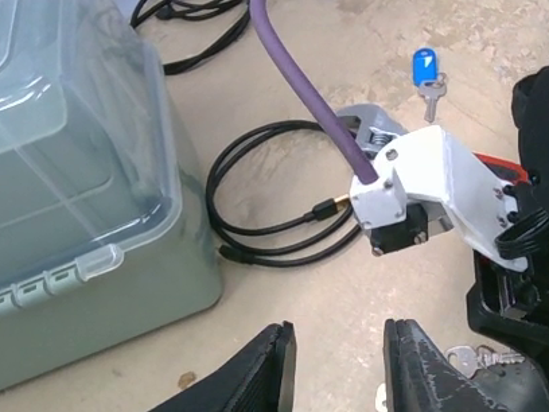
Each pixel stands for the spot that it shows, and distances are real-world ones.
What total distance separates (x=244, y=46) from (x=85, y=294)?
1.255ft

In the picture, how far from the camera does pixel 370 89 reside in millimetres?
559

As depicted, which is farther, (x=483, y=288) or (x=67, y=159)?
(x=67, y=159)

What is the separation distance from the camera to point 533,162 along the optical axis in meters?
0.164

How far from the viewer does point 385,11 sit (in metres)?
0.635

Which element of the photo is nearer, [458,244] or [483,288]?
[483,288]

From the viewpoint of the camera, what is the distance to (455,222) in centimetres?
22.6

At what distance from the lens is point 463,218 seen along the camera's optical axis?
0.224 meters

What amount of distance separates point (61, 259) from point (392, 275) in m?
0.217

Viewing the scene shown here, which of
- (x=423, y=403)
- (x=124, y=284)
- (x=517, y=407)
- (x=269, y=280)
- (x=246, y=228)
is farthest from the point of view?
(x=246, y=228)

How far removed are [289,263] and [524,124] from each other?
30.1cm

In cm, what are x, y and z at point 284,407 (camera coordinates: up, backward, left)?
(-4.6, -13.3, -0.3)

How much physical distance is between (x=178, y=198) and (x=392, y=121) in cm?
21.8

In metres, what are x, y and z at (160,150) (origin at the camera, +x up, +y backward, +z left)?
(0.037, -0.407, 0.073)

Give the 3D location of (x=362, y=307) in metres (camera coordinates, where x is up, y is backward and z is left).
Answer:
(-0.073, -0.408, -0.063)

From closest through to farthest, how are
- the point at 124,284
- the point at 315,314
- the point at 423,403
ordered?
the point at 423,403 < the point at 124,284 < the point at 315,314

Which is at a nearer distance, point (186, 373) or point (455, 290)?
point (455, 290)

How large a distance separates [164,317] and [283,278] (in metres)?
0.090

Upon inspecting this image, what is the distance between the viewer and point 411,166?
24.1 cm

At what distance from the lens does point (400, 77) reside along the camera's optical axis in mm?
556

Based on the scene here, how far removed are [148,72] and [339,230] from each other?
18.9 centimetres

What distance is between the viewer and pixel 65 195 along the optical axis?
34.1 centimetres

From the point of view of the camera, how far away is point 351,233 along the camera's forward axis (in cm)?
44.9
